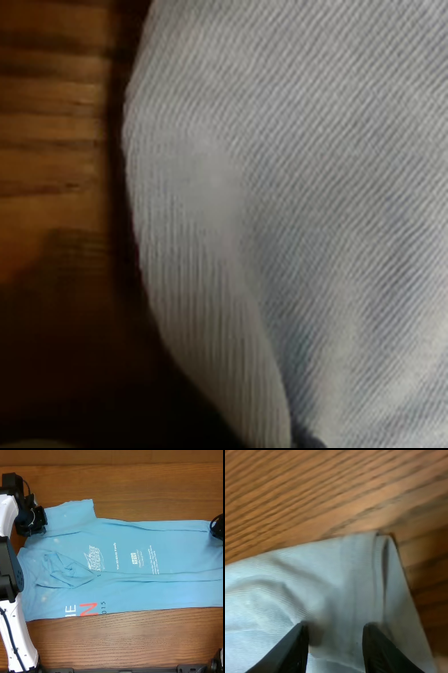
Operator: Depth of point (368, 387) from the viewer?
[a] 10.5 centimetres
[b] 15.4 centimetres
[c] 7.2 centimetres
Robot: a
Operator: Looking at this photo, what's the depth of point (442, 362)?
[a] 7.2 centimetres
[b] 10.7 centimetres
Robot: b
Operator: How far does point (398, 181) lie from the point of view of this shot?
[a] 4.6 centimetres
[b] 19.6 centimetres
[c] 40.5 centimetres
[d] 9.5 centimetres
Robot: d
